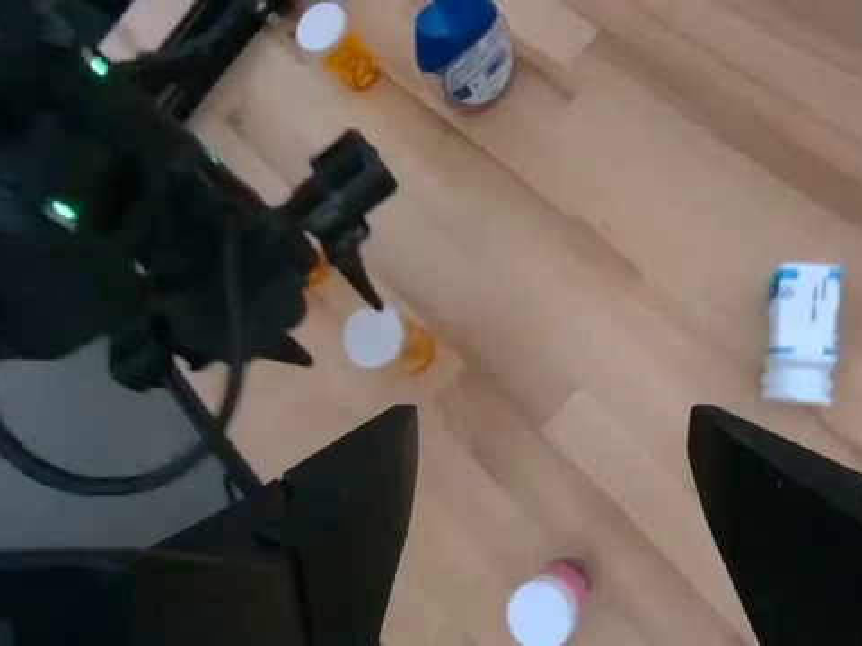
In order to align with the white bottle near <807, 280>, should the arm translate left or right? Pretty sure it's right.
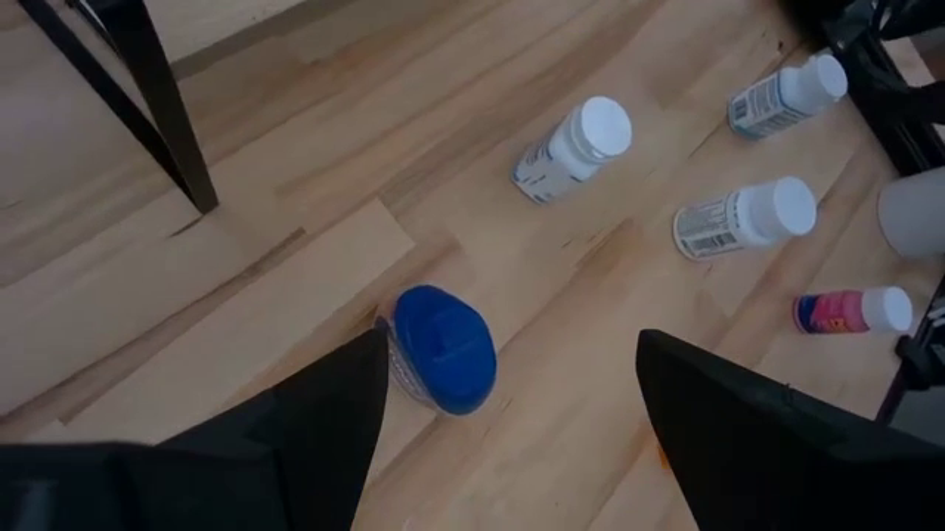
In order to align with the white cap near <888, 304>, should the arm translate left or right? Pretty sure it's right.
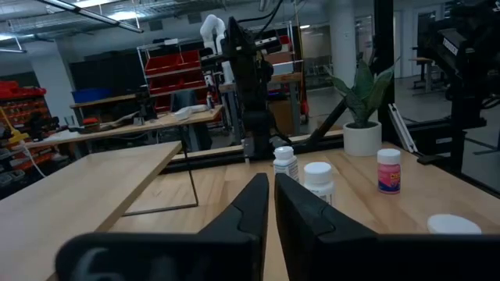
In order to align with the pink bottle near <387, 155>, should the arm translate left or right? Pretty sure it's right.
